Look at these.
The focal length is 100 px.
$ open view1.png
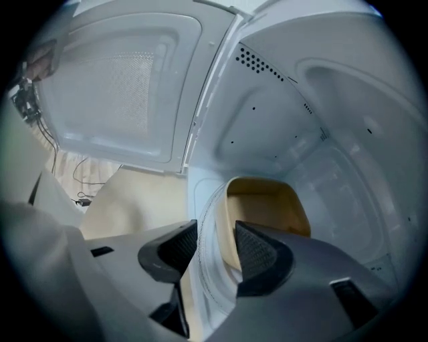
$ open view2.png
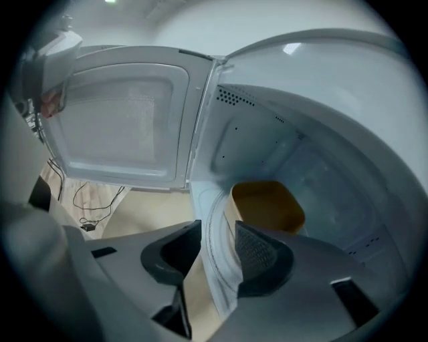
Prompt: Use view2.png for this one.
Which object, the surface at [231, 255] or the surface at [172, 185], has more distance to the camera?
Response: surface at [172, 185]

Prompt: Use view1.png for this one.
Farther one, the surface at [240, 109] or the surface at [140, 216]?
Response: surface at [140, 216]

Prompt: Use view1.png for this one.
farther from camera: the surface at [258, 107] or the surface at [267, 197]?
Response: surface at [267, 197]

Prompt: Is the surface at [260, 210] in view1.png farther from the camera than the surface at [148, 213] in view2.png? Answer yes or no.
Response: no

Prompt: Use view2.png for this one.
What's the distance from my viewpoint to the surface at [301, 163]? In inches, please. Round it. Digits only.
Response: 9

